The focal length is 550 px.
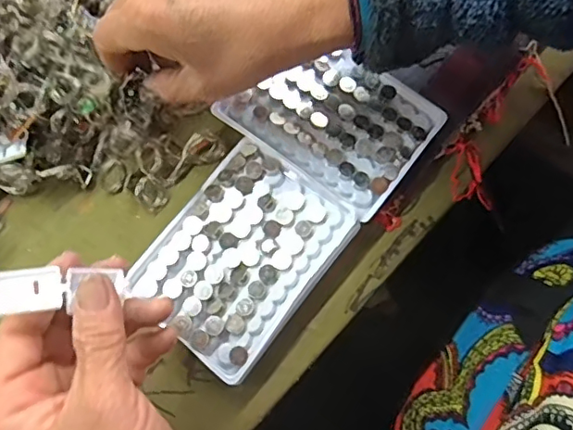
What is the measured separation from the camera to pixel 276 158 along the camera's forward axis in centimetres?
35.4

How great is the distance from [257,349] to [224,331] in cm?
2.3

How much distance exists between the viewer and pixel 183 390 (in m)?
0.338

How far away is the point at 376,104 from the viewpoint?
36.1 cm

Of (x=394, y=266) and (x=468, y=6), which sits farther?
(x=394, y=266)

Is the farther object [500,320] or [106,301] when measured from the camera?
[500,320]

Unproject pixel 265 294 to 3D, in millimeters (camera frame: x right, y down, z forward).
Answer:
(-13, 48, 329)

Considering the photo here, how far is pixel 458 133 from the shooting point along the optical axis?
0.371 meters

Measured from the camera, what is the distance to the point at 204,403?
1.103 feet

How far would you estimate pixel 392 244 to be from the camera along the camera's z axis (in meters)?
0.360

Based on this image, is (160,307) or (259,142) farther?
(259,142)

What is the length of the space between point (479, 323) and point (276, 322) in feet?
0.665

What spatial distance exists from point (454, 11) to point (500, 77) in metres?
0.139

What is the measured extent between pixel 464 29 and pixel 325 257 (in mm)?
151

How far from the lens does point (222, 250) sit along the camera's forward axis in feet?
1.104

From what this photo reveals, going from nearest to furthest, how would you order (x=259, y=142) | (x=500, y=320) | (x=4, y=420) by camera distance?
(x=4, y=420), (x=259, y=142), (x=500, y=320)

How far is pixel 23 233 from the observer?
0.369 metres

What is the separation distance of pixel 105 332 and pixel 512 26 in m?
0.244

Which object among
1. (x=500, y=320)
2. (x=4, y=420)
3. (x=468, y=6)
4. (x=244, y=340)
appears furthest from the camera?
(x=500, y=320)

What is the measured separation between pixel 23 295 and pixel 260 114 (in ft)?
0.612

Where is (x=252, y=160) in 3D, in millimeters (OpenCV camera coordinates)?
(-22, -35, 353)

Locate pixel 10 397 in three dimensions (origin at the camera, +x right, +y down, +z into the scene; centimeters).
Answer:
(-11.6, 7.7, 23.1)

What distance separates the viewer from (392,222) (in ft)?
1.183
